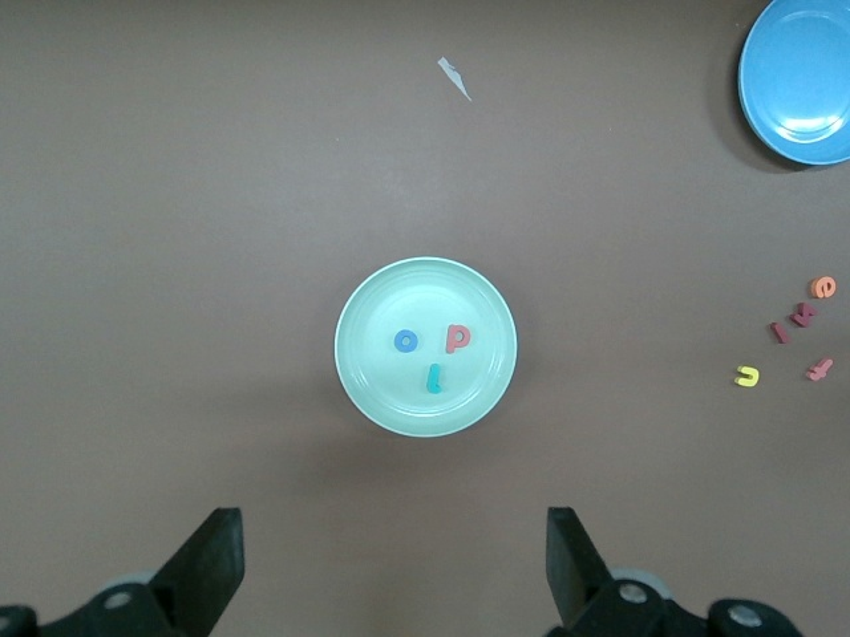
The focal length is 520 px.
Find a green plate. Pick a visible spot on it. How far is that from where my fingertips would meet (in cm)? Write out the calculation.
Where the fingertips would meet: at (396, 518), depth ~ 16.4 cm
Green plate: at (426, 332), depth ~ 57.8 cm
Forward = object depth - fingertip depth = 57.8 - 16.4 = 41.4 cm
Right of the fingertips ~ 0.8 cm
Down from the fingertips ~ -5.3 cm
Straight-line distance = sqrt(forward**2 + right**2 + down**2) = sqrt(41.4**2 + 0.8**2 + (-5.3)**2) = 41.7 cm
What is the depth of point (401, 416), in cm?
57.4
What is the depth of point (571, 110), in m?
0.57
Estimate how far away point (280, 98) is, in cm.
54.1
